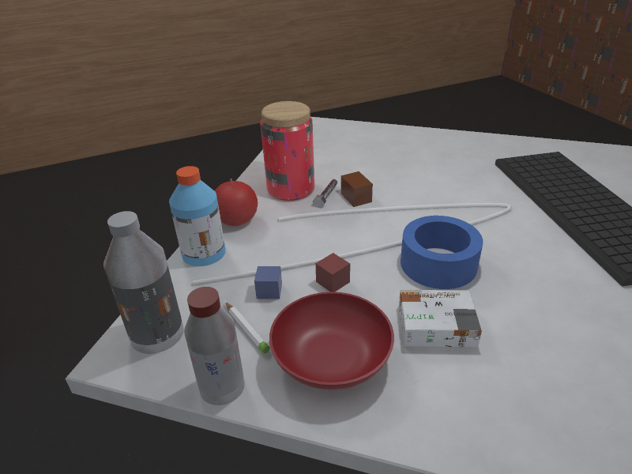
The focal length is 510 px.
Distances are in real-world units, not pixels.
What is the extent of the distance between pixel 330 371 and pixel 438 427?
12.8 centimetres

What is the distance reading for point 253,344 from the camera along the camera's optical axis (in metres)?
0.612

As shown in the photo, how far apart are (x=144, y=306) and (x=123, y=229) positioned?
0.312ft

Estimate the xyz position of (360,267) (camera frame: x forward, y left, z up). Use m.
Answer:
(0.725, -0.064, -0.044)

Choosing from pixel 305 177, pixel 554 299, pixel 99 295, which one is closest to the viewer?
pixel 554 299

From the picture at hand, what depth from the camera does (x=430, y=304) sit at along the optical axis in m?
0.618

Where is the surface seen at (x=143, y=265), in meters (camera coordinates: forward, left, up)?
(0.539, 0.184, -0.030)

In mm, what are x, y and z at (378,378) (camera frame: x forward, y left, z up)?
(565, -70, -158)

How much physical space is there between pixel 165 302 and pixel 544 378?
17.04 inches

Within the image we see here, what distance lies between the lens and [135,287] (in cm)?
54.4

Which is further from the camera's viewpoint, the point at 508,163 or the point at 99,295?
the point at 99,295

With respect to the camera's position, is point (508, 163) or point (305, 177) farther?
point (508, 163)

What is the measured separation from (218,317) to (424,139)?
71.5 cm

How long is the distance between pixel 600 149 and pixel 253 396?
84.7cm

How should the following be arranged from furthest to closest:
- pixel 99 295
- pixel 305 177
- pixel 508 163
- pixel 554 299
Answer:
1. pixel 99 295
2. pixel 508 163
3. pixel 305 177
4. pixel 554 299

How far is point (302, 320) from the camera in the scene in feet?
2.040

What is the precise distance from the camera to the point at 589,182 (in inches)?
34.13

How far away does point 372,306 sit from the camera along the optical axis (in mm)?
609

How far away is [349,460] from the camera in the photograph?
50.2 cm

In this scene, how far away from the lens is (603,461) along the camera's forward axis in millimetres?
480

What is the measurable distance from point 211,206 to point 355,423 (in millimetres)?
346

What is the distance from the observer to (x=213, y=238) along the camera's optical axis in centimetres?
72.3
